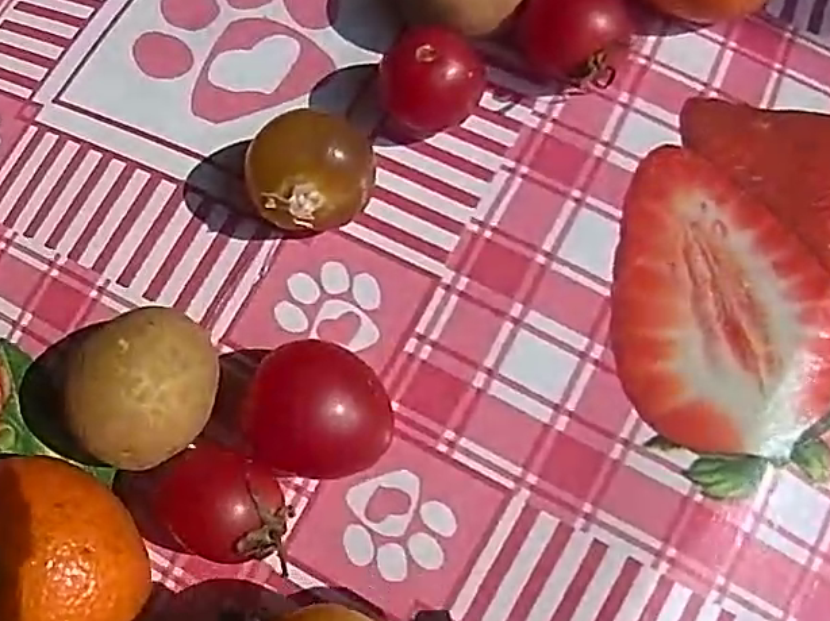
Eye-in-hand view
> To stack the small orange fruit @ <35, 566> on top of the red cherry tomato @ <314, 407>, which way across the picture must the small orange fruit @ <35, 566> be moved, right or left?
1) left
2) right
2
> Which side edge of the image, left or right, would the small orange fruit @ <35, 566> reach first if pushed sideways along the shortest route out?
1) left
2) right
1
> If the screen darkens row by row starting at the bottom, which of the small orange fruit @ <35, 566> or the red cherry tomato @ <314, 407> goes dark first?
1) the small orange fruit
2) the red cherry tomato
1
